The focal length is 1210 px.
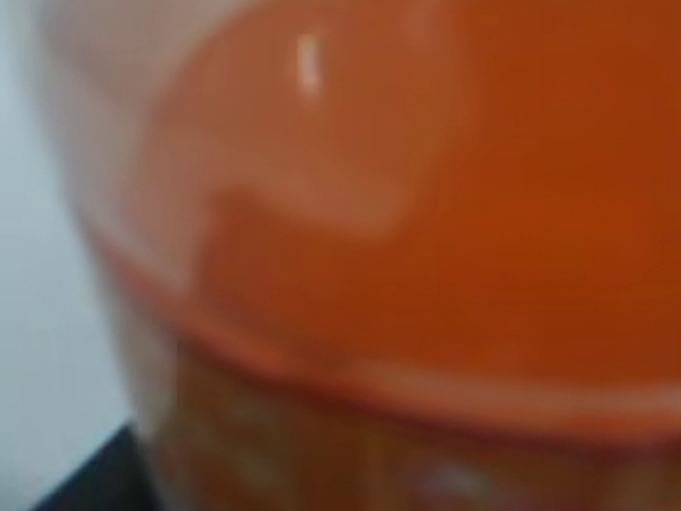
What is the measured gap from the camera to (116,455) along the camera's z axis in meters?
0.106

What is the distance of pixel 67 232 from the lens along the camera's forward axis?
0.902 ft

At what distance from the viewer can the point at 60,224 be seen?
276mm

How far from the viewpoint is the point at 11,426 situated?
0.240 meters

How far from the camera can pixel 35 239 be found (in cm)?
27.3

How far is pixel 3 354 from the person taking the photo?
0.251 m
